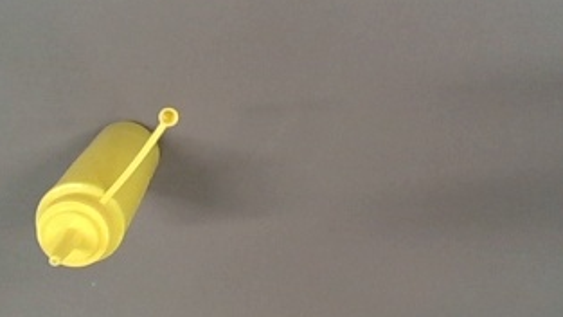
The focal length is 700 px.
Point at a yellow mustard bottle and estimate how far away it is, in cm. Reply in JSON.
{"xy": [98, 197], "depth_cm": 37.1}
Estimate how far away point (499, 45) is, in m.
0.50
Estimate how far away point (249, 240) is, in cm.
53.3
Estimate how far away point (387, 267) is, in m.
0.55
